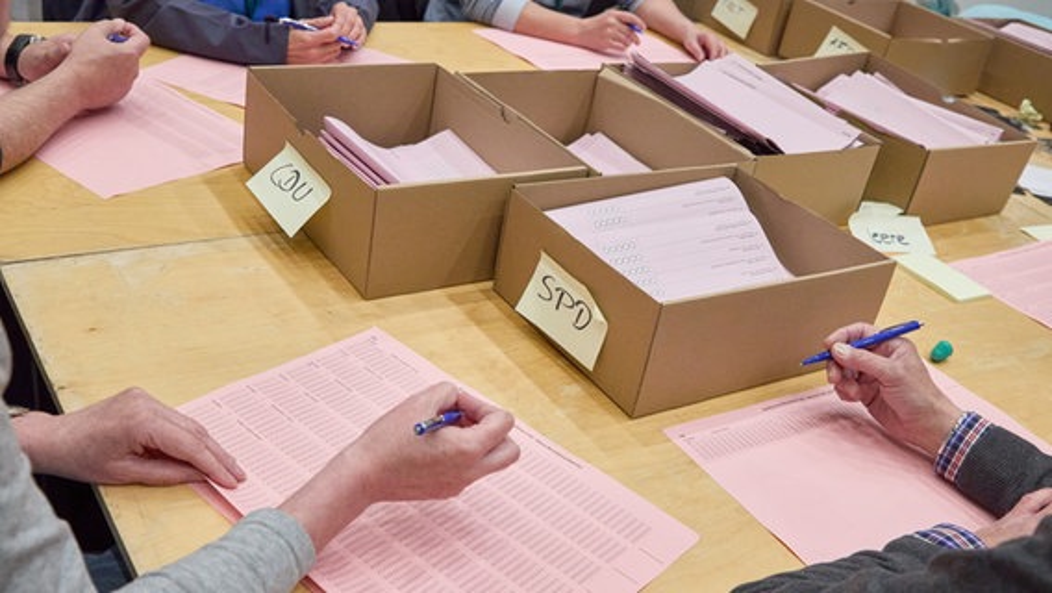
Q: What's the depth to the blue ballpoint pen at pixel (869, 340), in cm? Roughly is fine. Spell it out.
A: one hundred sixty-three centimetres
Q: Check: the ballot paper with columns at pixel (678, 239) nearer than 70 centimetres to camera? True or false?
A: false
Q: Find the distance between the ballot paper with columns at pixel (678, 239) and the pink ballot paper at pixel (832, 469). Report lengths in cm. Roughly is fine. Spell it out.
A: thirty-two centimetres
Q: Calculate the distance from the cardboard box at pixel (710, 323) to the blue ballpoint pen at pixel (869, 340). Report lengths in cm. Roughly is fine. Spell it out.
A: eighteen centimetres
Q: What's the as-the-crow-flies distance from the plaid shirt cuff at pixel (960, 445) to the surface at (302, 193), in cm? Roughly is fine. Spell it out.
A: seventy-four centimetres
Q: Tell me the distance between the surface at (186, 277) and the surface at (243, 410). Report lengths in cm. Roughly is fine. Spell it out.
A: twenty-three centimetres
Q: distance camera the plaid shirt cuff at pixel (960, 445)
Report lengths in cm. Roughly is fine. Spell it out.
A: one hundred fifty-seven centimetres
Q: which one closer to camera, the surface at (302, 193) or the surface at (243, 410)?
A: the surface at (243, 410)
